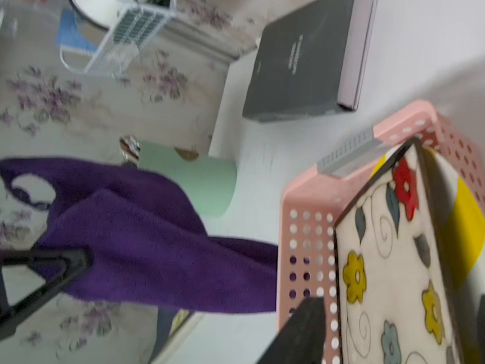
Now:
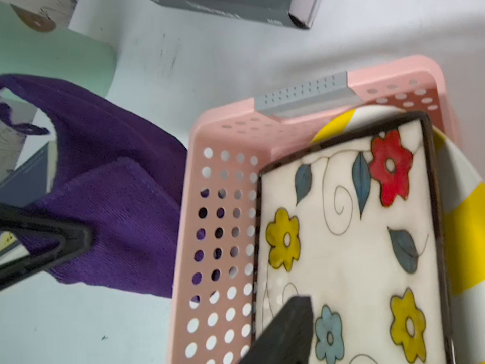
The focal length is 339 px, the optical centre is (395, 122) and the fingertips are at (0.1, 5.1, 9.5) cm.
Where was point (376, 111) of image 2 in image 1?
[395, 150]
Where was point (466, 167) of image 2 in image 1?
[450, 171]
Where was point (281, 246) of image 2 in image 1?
[354, 282]
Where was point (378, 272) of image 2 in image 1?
[412, 276]
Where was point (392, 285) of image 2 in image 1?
[421, 283]
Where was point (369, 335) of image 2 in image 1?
[413, 332]
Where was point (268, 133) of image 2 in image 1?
[334, 192]
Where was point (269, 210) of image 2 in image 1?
[343, 256]
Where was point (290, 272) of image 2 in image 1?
[362, 303]
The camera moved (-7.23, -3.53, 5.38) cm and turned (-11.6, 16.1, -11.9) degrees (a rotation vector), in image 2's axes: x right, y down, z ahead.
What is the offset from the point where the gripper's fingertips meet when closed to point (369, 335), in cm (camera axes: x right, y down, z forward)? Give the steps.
Match in image 1: (413, 332)
Lens distortion: small
Corrected for the turn = (413, 332) rotated by (11.6, -16.1, 11.9) degrees = (285, 243)
Shift in y = 243 - 335 = -92 px
Pixels from centre = 243 - 122 = 121 px
Depth = (focal length · move down - pixels from centre · move ahead) / shift = (339 · (-3.53) - 121 · 5.38) / (-92) = (-1196.67 - 650.98) / (-92) = -1847.65 / (-92) = 20.1 cm
Right of the camera ≈ -1.6 cm
Down from the camera ≈ 11.8 cm
Offset = (right, down, depth) - fingertips = (-1.6, 11.8, 20.1) - (0.1, 5.1, 9.5) = (-1.7, 6.7, 10.6) cm
Would the fingertips close on that exact spot? no
